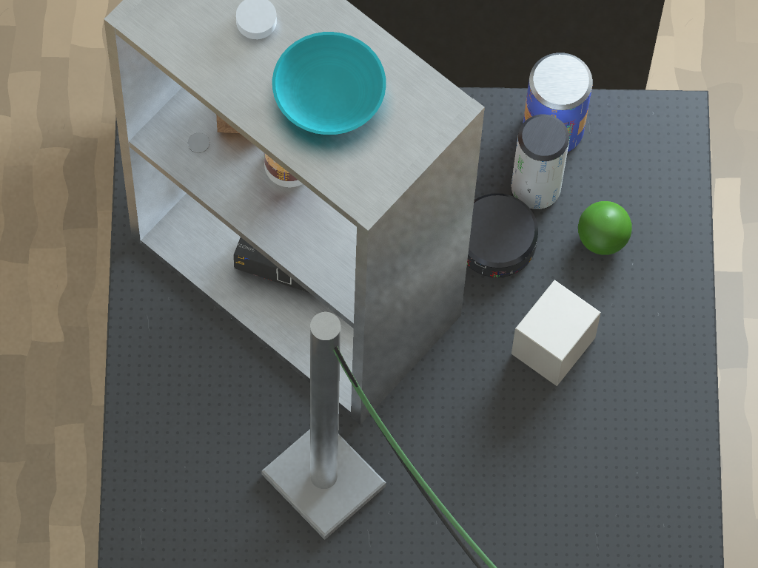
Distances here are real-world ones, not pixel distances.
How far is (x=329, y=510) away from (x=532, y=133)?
0.44 m

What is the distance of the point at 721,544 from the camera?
3427mm

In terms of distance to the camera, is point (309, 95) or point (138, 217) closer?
point (309, 95)

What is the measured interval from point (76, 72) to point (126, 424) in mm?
1229

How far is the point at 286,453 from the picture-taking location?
3439mm

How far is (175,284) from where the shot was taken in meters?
3.52

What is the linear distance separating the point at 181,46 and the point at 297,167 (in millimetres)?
160

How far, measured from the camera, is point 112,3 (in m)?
4.64

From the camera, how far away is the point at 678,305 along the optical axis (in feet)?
11.56

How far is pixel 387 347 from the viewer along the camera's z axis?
10.960ft

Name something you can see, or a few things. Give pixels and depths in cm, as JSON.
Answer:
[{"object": "can", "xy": [501, 235], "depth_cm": 351.3}, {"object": "coin", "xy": [198, 143], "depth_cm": 329.3}]

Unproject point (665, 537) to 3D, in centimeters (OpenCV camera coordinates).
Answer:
(29.3, 25.9, 342.9)

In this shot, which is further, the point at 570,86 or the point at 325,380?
the point at 570,86

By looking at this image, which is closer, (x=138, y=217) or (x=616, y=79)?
(x=138, y=217)

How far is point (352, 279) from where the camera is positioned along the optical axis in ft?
10.64

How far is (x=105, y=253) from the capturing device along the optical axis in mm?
4502

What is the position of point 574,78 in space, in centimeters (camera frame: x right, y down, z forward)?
(20.3, -21.4, 348.7)

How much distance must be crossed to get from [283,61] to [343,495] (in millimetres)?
576
